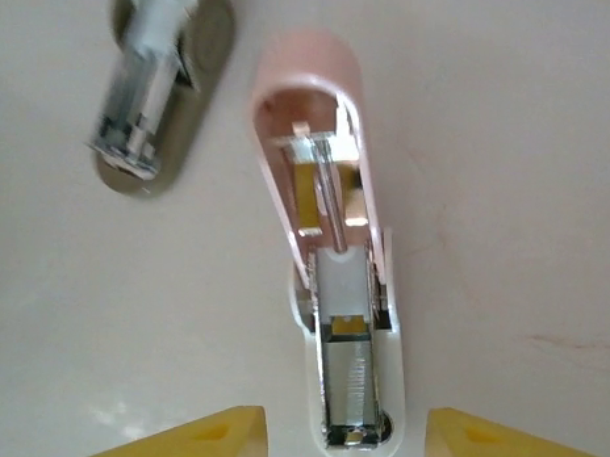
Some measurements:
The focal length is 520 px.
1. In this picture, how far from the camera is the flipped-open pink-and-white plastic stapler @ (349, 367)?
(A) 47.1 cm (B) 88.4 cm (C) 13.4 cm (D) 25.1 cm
(C) 13.4 cm
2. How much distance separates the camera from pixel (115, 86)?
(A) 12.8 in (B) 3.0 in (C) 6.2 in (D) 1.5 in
(C) 6.2 in
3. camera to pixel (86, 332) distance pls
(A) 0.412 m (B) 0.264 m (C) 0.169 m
(C) 0.169 m
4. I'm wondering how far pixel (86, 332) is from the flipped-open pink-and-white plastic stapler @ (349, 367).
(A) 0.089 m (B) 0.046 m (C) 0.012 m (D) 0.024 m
(A) 0.089 m
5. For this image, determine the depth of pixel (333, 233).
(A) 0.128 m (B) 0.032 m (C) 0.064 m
(A) 0.128 m
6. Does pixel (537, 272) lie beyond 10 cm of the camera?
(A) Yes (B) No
(A) Yes
